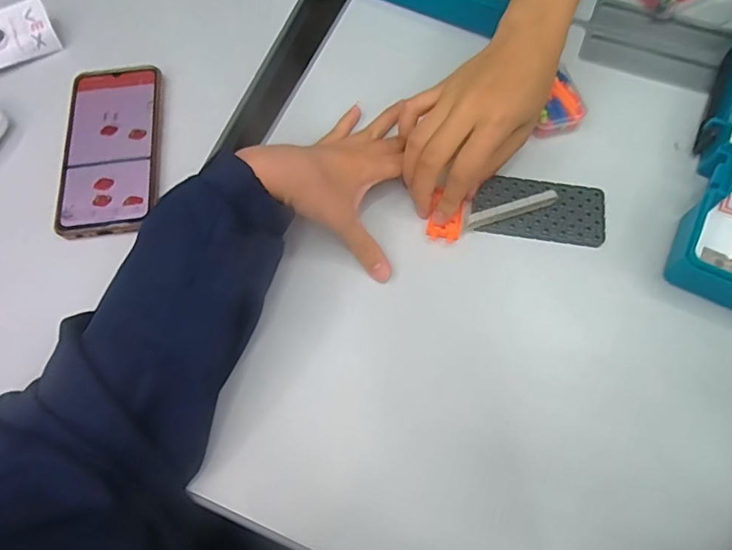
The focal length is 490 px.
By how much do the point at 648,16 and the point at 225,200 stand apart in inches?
17.60

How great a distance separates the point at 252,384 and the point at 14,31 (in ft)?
1.319

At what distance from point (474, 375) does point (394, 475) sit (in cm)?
8.8

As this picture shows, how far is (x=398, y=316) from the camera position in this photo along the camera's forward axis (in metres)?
0.358

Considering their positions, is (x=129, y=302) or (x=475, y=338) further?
(x=475, y=338)

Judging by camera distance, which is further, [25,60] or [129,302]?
[25,60]

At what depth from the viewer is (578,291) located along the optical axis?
35.7cm

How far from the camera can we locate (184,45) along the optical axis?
0.564m

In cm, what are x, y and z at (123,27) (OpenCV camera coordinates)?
(-25.6, -26.1, 51.5)

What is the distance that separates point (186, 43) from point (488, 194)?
0.409 m

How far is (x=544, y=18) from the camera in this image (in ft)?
1.156

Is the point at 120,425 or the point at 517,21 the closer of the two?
the point at 120,425

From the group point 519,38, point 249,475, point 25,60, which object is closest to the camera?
point 249,475

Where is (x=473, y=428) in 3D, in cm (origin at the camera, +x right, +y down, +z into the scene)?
(7.4, 10.5, 33.5)

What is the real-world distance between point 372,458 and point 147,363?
15.8 centimetres

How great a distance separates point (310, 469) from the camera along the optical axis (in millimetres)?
326

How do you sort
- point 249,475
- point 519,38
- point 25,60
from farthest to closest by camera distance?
point 25,60
point 519,38
point 249,475

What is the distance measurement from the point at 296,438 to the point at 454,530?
11.8 cm

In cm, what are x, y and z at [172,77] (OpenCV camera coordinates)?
(-22.3, -22.8, 56.2)

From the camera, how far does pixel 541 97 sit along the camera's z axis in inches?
14.00

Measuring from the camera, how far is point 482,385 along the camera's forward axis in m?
0.343

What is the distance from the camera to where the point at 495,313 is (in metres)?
0.357

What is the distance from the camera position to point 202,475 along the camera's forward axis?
31.4 centimetres
